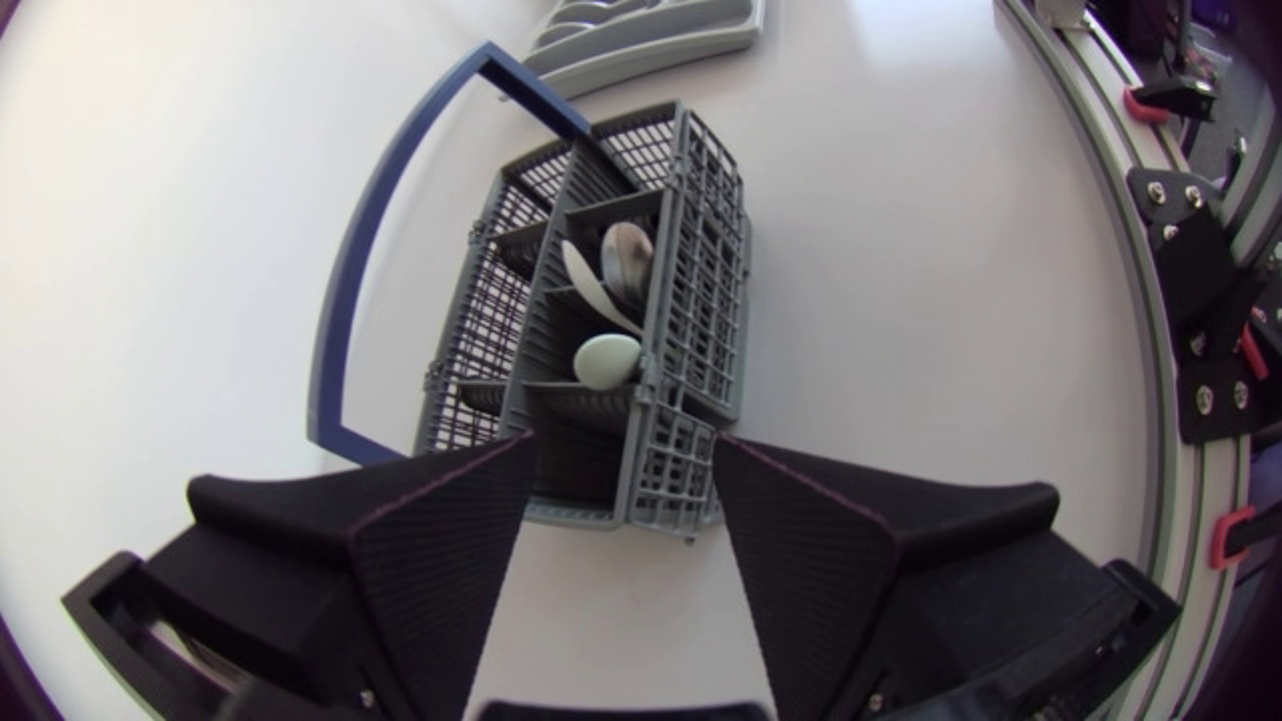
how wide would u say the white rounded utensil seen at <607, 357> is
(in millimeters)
24mm

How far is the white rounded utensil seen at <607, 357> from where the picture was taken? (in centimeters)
17cm

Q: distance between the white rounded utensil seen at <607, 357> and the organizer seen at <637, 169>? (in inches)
7in

